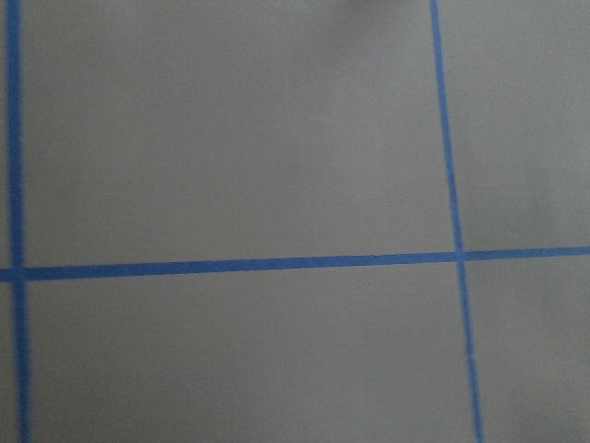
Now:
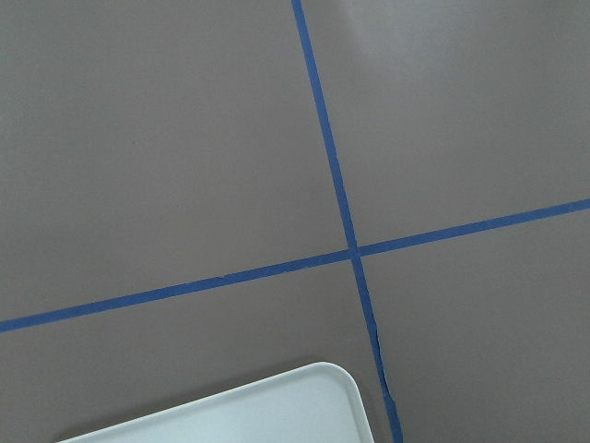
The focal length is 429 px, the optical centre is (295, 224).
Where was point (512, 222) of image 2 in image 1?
[212, 265]
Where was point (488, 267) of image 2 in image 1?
[165, 315]
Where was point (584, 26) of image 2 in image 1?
[361, 59]
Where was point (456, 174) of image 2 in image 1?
[157, 191]
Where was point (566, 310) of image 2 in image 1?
[248, 380]
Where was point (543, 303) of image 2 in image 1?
[222, 369]
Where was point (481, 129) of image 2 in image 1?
[207, 143]
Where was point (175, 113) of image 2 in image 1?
out of view
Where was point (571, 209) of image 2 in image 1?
[287, 261]
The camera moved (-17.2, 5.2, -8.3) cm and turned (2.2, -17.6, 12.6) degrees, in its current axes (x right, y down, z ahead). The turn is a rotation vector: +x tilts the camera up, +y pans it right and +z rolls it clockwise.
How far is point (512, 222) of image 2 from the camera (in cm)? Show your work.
In image 1: (212, 265)
Lens distortion: small
With the camera's turn undone = (212, 265) rotated by (-2.2, 17.6, -12.6) degrees = (357, 284)
Disparity in x = 357 - 512 = -155 px
Pixels from centre = 357 - 295 = 62 px
Depth = (focal length * move right - pixels from centre * move ahead) / disparity = (429 * (-17.2) - 62 * (-8.3)) / (-155) = (-7378.8 - (-514.6)) / (-155) = -6864.2 / (-155) = 44.3 cm
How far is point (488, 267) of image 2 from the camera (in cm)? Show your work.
In image 1: (165, 315)
Lens distortion: small
With the camera's turn undone = (165, 315) rotated by (-2.2, 17.6, -12.6) degrees = (323, 340)
Disparity in x = 323 - 488 = -165 px
Pixels from centre = 323 - 295 = 28 px
Depth = (focal length * move right - pixels from centre * move ahead) / disparity = (429 * (-17.2) - 28 * (-8.3)) / (-165) = (-7378.8 - (-232.4)) / (-165) = -7146.4 / (-165) = 43.3 cm
